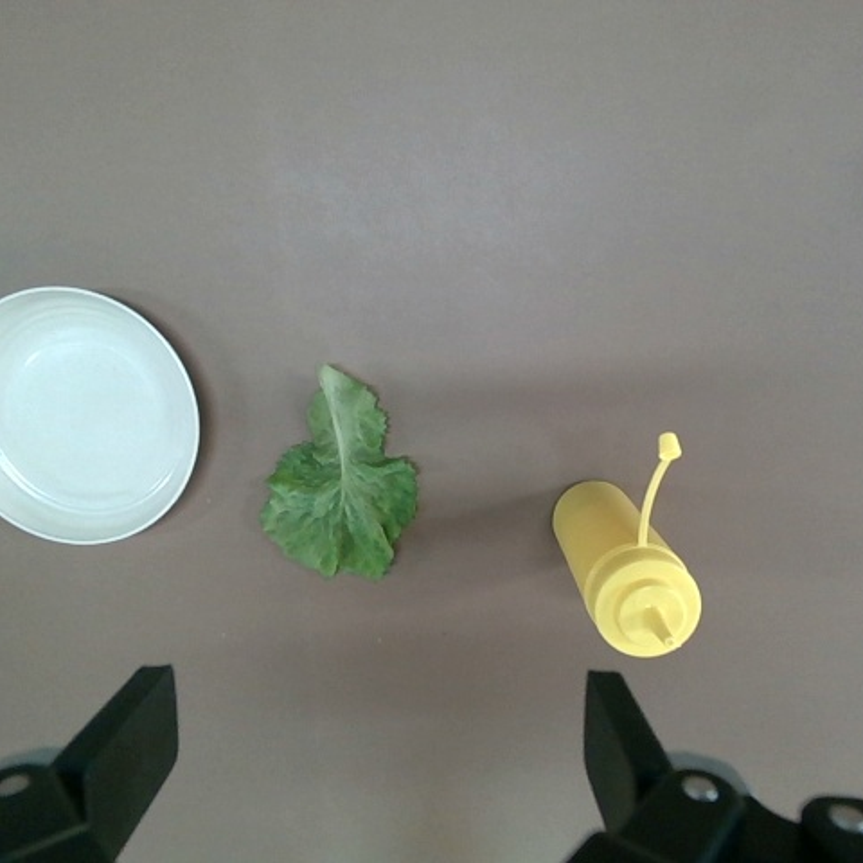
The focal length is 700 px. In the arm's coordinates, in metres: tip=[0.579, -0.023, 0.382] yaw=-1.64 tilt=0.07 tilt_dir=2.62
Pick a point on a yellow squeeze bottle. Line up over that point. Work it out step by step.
Yellow squeeze bottle: pixel (639, 592)
Spot straight below the gripper: (430, 421)
Gap right in the picture ≈ 0.119 m
Gap up in the picture ≈ -0.070 m
Picture right, in the arm's axes = (cos(yaw), sin(yaw)) = (cos(-1.64), sin(-1.64)) = (-0.069, -0.998)
Picture up, in the arm's axes = (-sin(yaw), cos(yaw)) = (0.998, -0.069)
Move = gap right × picture right + gap up × picture up = 0.119 × (-0.069, -0.998) + (-0.070) × (0.998, -0.069) = (-0.078, -0.114) m
New position = tip + move = (0.579, -0.023) + (-0.078, -0.114) = (0.501, -0.137) m
Distance to move = √((-0.078)² + (-0.114)²) = 0.138 m
Lined up before moving (within 0.02 m)? 0.138 ≥ 0.02, so no
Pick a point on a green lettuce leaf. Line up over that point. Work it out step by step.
Green lettuce leaf: pixel (344, 498)
Spot straight below the gripper: (430, 421)
Gap right in the picture ≈ -0.067 m
Gap up in the picture ≈ -0.057 m
Picture right, in the arm's axes = (cos(yaw), sin(yaw)) = (cos(-1.64), sin(-1.64)) = (-0.069, -0.998)
Picture up, in the arm's axes = (-sin(yaw), cos(yaw)) = (0.998, -0.069)
Move = gap right × picture right + gap up × picture up = -0.067 × (-0.069, -0.998) + (-0.057) × (0.998, -0.069) = (-0.052, 0.071) m
New position = tip + move = (0.579, -0.023) + (-0.052, 0.071) = (0.527, 0.048) m
Distance to move = √((-0.052)² + 0.071²) = 0.088 m
Lined up before moving (within 0.02 m)? 0.088 ≥ 0.02, so no
